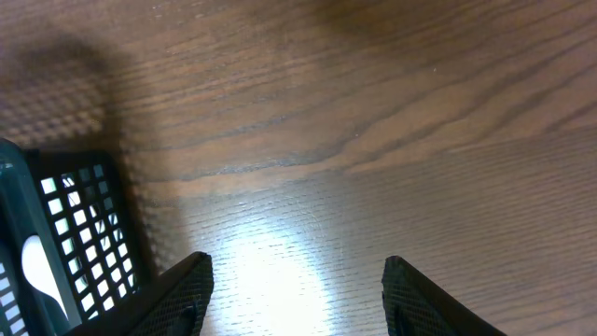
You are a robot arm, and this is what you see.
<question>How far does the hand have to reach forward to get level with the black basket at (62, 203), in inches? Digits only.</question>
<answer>3.0</answer>
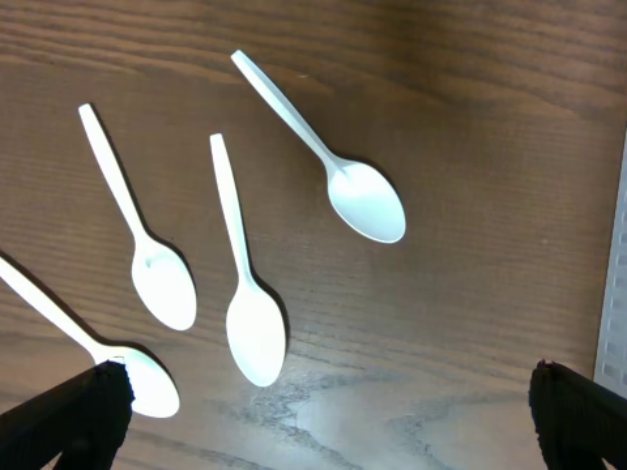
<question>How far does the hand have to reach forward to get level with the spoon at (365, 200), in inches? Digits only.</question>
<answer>7.3</answer>
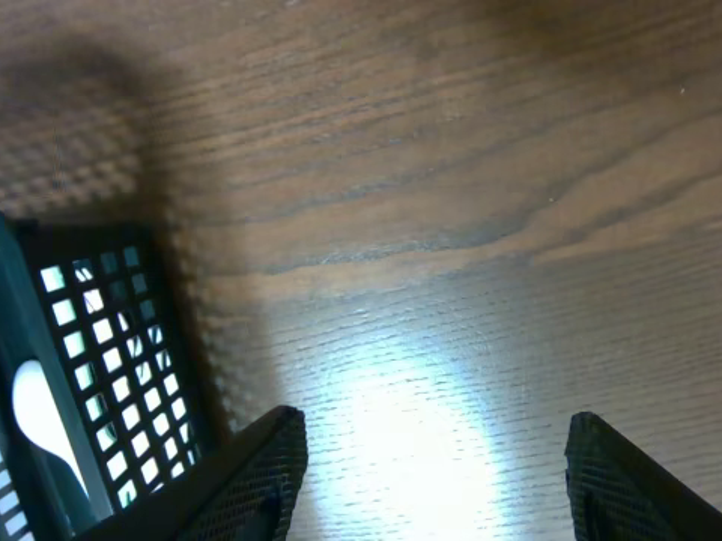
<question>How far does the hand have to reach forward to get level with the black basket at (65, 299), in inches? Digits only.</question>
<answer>3.0</answer>
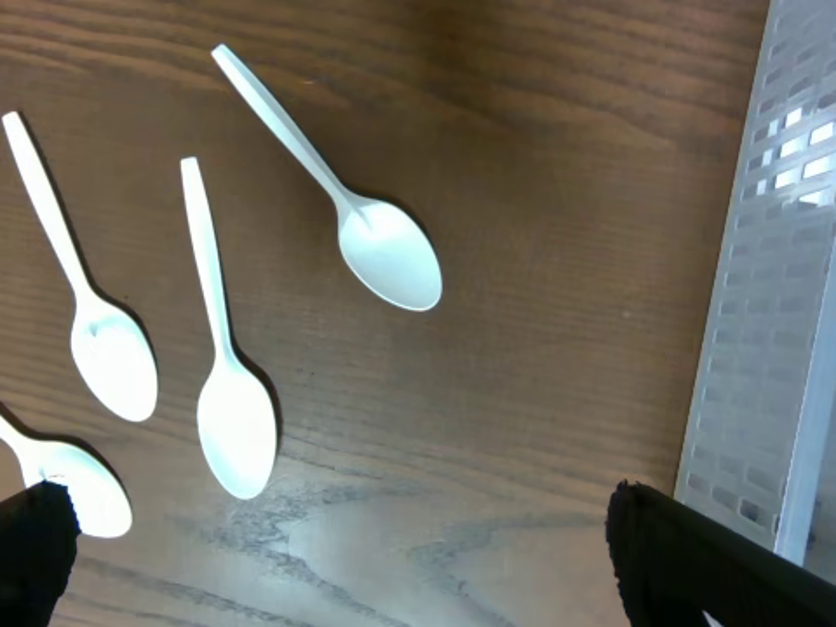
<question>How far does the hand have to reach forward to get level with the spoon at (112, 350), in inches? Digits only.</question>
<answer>6.8</answer>
